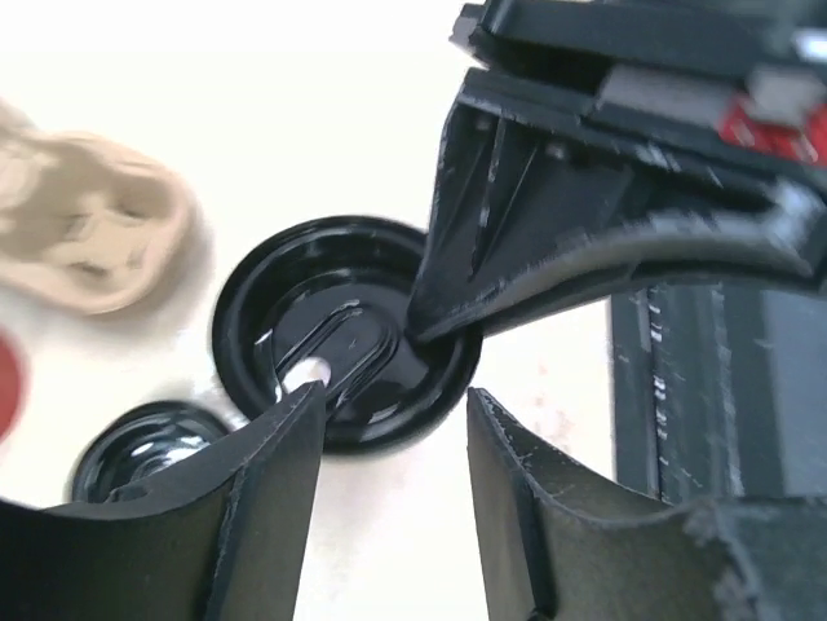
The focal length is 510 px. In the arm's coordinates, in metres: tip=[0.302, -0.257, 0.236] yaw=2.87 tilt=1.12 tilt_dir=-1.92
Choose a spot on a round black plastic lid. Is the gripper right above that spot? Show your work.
Round black plastic lid: at (319, 291)
Spot straight below the gripper: (389, 401)
Error right in the image: about -0.024 m
Error up in the image: about 0.041 m
Image right, in the arm's axes = (cos(yaw), sin(yaw)) = (cos(2.87), sin(2.87)) = (-0.963, 0.268)
Image up, in the arm's axes = (-sin(yaw), cos(yaw)) = (-0.268, -0.963)
Move = error right * image right + error up * image up = -0.024 * (-0.963, 0.268) + 0.041 * (-0.268, -0.963) = (0.012, -0.046) m
New position = tip + move = (0.302, -0.257) + (0.012, -0.046) = (0.314, -0.303) m
Distance to move = sqrt(0.012^2 + (-0.046)^2) = 0.048 m
Lined up (within 0.02 m)? 0.048 >= 0.02, so no
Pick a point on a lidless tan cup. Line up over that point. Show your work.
Lidless tan cup: at (96, 219)
Spot straight below the gripper: (389, 401)
Error right in the image: about -0.182 m
Error up in the image: about 0.134 m
Image right, in the arm's axes = (cos(yaw), sin(yaw)) = (cos(2.87), sin(2.87)) = (-0.963, 0.268)
Image up, in the arm's axes = (-sin(yaw), cos(yaw)) = (-0.268, -0.963)
Move = error right * image right + error up * image up = -0.182 * (-0.963, 0.268) + 0.134 * (-0.268, -0.963) = (0.139, -0.178) m
New position = tip + move = (0.302, -0.257) + (0.139, -0.178) = (0.441, -0.435) m
Distance to move = sqrt(0.139^2 + (-0.178)^2) = 0.226 m
Lined up already (within 0.02 m)? 0.226 >= 0.02, so no
